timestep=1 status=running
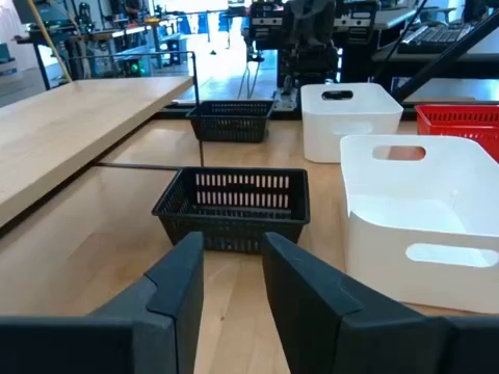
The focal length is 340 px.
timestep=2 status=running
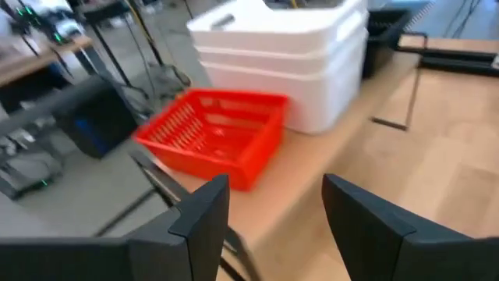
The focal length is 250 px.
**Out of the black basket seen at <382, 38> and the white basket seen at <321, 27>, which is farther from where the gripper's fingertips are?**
The black basket

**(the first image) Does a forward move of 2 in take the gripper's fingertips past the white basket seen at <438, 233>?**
No

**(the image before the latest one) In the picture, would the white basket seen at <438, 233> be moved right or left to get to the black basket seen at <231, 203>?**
Left

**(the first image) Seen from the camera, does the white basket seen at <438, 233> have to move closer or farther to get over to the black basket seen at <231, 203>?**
Farther

